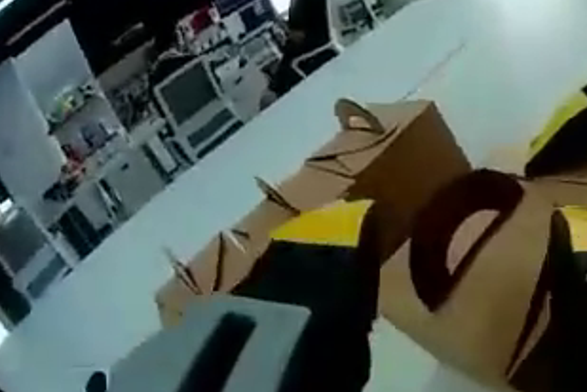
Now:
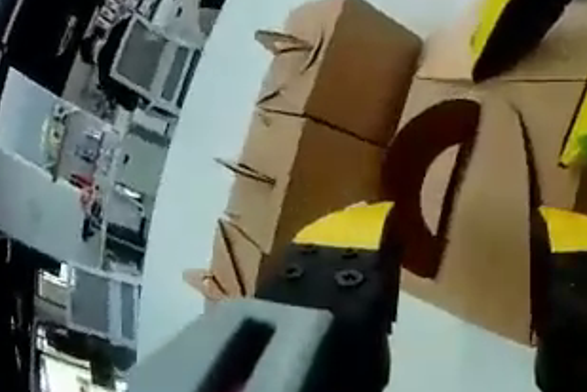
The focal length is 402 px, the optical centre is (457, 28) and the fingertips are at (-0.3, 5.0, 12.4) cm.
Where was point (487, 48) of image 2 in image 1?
[544, 149]
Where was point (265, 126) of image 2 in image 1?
[311, 174]
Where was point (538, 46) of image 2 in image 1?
[585, 163]
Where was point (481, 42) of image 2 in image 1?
[540, 144]
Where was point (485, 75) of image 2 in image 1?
[535, 174]
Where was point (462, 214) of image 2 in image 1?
[480, 264]
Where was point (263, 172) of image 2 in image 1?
[292, 204]
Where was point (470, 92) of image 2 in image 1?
[517, 179]
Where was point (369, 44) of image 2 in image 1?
[431, 150]
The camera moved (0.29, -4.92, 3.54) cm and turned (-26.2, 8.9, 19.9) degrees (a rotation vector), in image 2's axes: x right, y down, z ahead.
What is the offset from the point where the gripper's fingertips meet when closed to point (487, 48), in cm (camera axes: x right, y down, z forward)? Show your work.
Same point in image 1: (544, 149)
Lens distortion: small
With the camera's turn undone = (544, 149) rotated by (26.2, -8.9, -19.9) degrees = (482, -61)
Disparity in y = -61 - 48 = -109 px
Pixels from centre = -61 - 28 = -89 px
Depth = (focal length * move down - pixels from centre * move ahead) / disparity = (402 * (-4.92) - (-89) * 3.54) / (-109) = (-1977.84 - (-315.06)) / (-109) = -1662.78 / (-109) = 15.3 cm
Right of the camera = (x - centre x) * depth / focal length = (487 - 457) * 15.3 / 402 = 1.1 cm
Down from the camera = (y - centre y) * depth / focal length = (48 - 28) * 15.3 / 402 = 0.8 cm
From the fingertips = (right, down, depth) - fingertips = (1.1, 0.8, 15.3) - (-0.3, 5.0, 12.4) = (1.4, -4.2, 2.9) cm
Between the fingers? no
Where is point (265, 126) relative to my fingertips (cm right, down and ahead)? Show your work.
Same point in image 1: (311, 174)
Lens distortion: too large to triangulate
Depth ≈ 26.9 cm
Right of the camera ≈ -14.3 cm
Down from the camera ≈ 7.2 cm
From the fingertips = (right, down, depth) - fingertips = (-14.3, 7.2, 26.9) - (-0.3, 5.0, 12.4) = (-14.0, 2.2, 14.5) cm
Between the fingers? no
